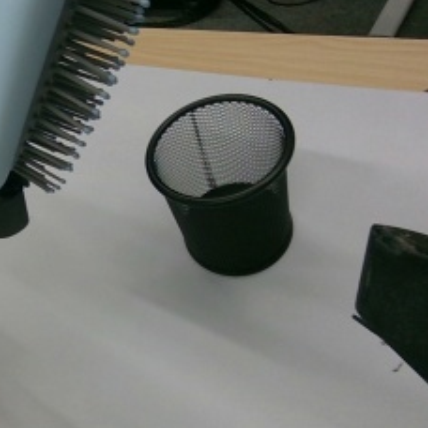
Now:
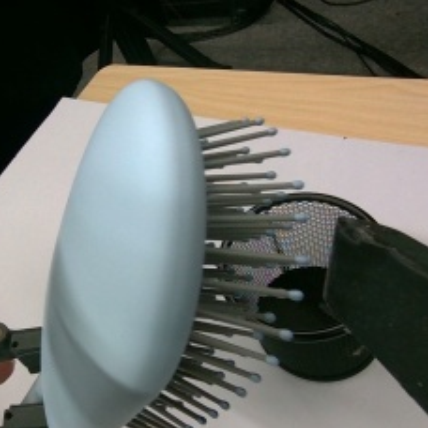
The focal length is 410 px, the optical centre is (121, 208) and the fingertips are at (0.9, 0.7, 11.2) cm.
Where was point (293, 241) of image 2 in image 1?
[218, 140]
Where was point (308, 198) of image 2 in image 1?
[233, 98]
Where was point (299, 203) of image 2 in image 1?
[225, 104]
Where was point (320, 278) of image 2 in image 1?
[244, 190]
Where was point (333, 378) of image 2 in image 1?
[247, 272]
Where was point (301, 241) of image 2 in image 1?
[226, 140]
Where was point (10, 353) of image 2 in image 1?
out of view
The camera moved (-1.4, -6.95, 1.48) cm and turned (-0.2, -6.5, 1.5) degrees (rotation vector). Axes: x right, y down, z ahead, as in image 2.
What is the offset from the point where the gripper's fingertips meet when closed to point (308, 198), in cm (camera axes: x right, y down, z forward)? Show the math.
Same point in image 1: (233, 98)
Lens distortion: small
Without the rotation = (233, 98) rotated by (0.2, 6.5, -1.5) degrees = (282, 89)
Shift in y = 89 - 198 = -109 px
Pixels from centre = 89 - 208 = -119 px
Depth = (focal length × move down - pixels from centre × move ahead) / shift = (410 × (-6.95) - (-119) × 1.48) / (-109) = (-2849.5 - (-176.12)) / (-109) = -2673.38 / (-109) = 24.5 cm
Right of the camera ≈ 11.3 cm
Down from the camera ≈ -0.7 cm
Offset = (right, down, depth) - fingertips = (11.3, -0.7, 24.5) - (0.9, 0.7, 11.2) = (10.4, -1.4, 13.3) cm
Would closing now pinch that exact spot? no
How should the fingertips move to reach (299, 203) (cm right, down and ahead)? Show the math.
Same point in image 1: (225, 104)
Lens distortion: small
Without the rotation = (225, 104) rotated by (0.2, 6.5, -1.5) degrees = (273, 95)
Shift in y = 95 - 203 = -108 px
Pixels from centre = 95 - 208 = -113 px
Depth = (focal length × move down - pixels from centre × move ahead) / shift = (410 × (-6.95) - (-113) × 1.48) / (-108) = (-2849.5 - (-167.24)) / (-108) = -2682.26 / (-108) = 24.8 cm
Right of the camera = (x - centre x) × depth / focal length = (299 - 121) × 24.8 / 410 = 10.8 cm
Down from the camera = (y - centre y) × depth / focal length = (203 - 208) × 24.8 / 410 = -0.3 cm
Offset = (right, down, depth) - fingertips = (10.8, -0.3, 24.8) - (0.9, 0.7, 11.2) = (9.9, -1.0, 13.6) cm
Would closing now pinch that exact spot? no
